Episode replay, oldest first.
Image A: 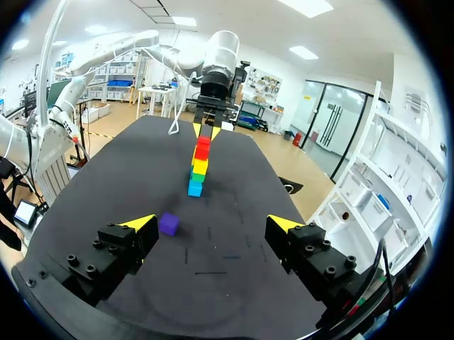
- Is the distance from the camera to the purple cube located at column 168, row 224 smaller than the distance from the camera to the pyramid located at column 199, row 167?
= Yes
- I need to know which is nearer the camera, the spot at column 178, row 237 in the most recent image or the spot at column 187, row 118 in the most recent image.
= spot at column 178, row 237 in the most recent image
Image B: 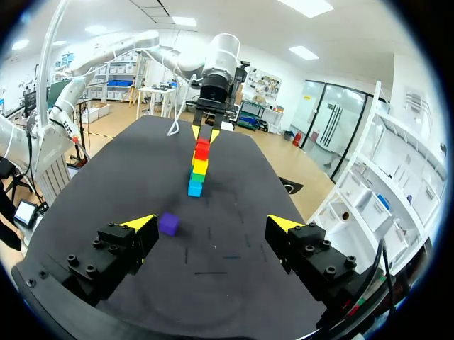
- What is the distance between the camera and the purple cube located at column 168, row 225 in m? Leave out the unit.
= 0.24
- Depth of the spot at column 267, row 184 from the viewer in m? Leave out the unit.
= 0.49
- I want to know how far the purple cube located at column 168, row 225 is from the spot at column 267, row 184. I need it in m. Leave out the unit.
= 0.36
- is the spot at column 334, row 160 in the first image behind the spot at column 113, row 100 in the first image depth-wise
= No
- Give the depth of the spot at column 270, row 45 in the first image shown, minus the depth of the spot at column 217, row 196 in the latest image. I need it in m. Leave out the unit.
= 2.78
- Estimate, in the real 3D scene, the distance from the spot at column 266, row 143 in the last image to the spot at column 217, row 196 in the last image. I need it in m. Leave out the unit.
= 3.41
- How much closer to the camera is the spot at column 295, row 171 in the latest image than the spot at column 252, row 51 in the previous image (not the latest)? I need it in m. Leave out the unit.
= 0.82
